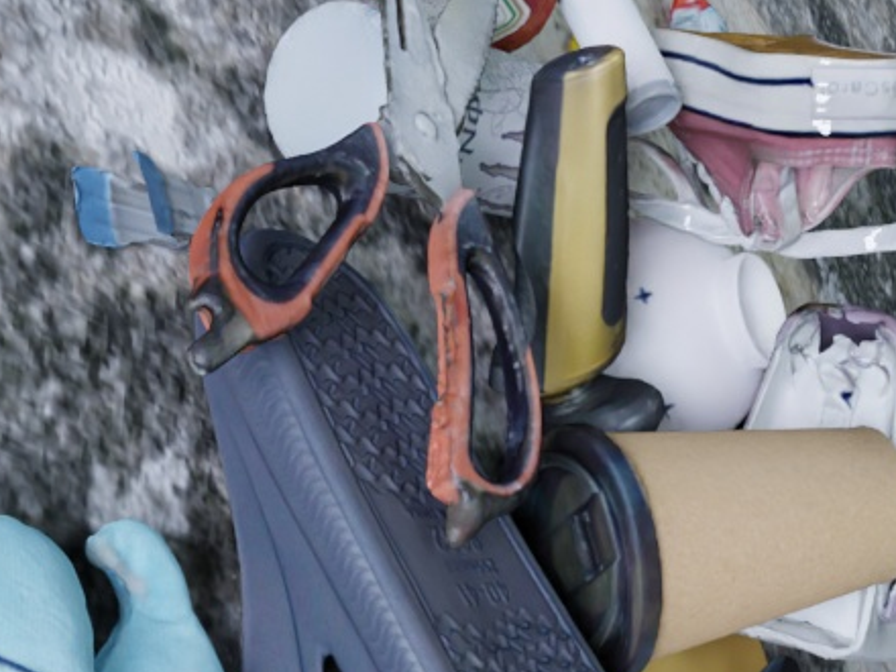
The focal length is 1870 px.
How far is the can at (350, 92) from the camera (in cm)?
65.9
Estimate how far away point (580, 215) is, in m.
0.64
